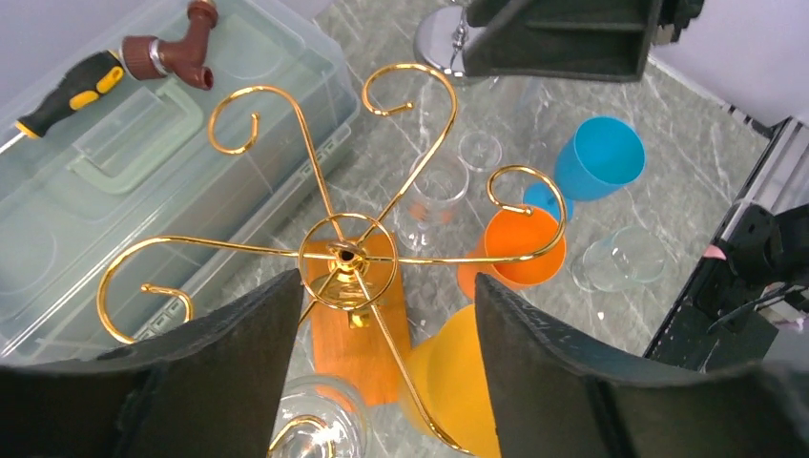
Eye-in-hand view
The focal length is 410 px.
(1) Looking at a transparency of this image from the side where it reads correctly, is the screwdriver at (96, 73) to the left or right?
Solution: Left.
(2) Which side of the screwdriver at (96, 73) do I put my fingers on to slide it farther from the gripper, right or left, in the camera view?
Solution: Right.
